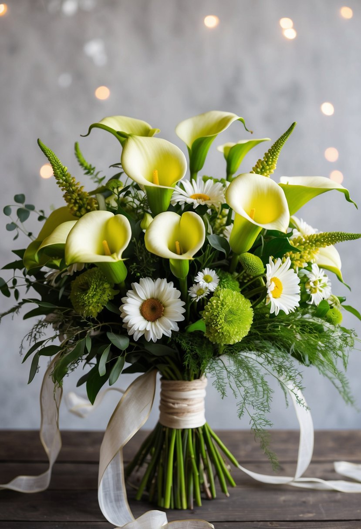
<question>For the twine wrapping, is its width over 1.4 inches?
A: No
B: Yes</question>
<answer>B</answer>
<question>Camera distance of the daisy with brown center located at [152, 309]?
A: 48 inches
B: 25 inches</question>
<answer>B</answer>
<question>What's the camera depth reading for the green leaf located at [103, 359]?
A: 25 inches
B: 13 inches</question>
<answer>A</answer>
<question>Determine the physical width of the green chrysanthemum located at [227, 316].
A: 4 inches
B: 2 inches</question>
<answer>B</answer>
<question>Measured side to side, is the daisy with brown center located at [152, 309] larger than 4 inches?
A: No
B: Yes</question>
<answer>A</answer>
